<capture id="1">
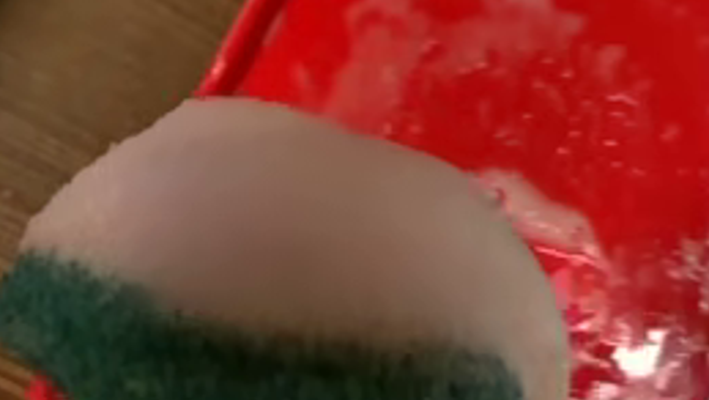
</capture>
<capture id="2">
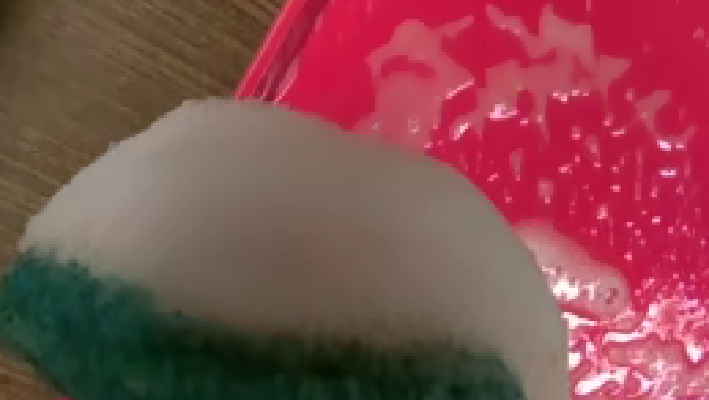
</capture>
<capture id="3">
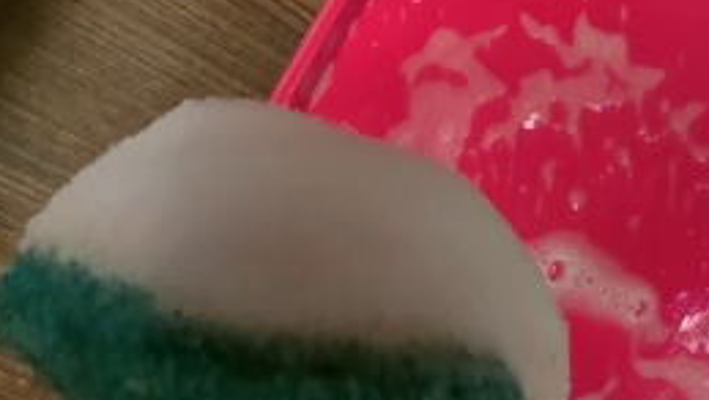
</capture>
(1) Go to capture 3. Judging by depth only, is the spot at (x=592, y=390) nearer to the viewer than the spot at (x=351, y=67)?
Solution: No
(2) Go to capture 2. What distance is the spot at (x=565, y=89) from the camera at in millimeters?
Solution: 253
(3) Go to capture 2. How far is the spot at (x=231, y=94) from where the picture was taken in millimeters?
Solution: 220
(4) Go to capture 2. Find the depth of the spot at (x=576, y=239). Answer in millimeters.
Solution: 266
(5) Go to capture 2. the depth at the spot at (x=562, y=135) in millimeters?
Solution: 256
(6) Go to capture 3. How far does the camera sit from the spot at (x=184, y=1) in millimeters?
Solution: 209
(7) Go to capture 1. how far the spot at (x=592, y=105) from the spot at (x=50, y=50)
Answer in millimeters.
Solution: 169
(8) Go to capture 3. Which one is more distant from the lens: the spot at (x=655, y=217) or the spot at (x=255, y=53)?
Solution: spot at (x=655, y=217)
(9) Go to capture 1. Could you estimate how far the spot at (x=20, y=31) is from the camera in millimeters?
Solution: 220
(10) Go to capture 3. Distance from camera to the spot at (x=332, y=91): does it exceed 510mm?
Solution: No
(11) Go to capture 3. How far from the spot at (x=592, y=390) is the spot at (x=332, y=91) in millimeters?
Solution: 122
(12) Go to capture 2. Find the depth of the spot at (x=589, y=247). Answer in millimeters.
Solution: 268
